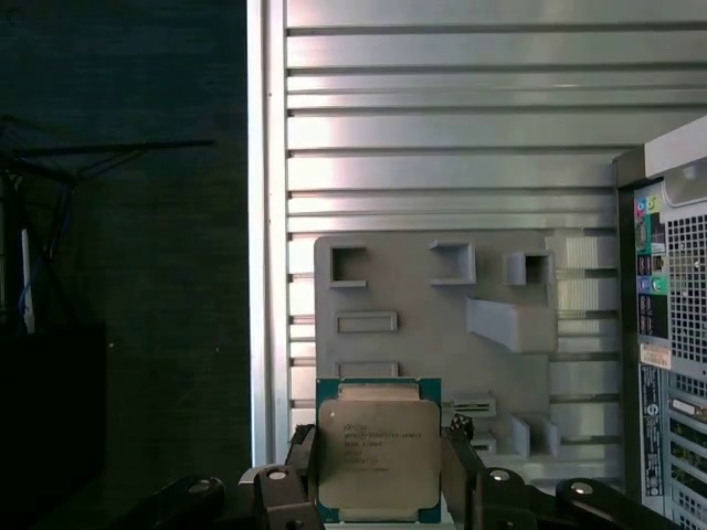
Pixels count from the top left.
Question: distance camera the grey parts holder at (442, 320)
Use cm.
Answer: The grey parts holder at (442, 320) sits 40.8 centimetres from the camera.

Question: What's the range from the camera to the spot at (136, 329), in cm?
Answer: Along the camera's viewing axis, the spot at (136, 329) is 124.8 centimetres out.

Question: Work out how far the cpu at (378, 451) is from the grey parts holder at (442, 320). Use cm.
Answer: distance from the cpu at (378, 451) to the grey parts holder at (442, 320) is roughly 26.7 centimetres

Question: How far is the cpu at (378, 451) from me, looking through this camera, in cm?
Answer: In camera coordinates, the cpu at (378, 451) has a depth of 15.3 centimetres.

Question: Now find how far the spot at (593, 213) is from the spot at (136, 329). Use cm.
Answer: The spot at (136, 329) and the spot at (593, 213) are 120.9 centimetres apart.

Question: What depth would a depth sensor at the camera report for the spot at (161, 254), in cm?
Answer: The depth of the spot at (161, 254) is 125.3 centimetres.

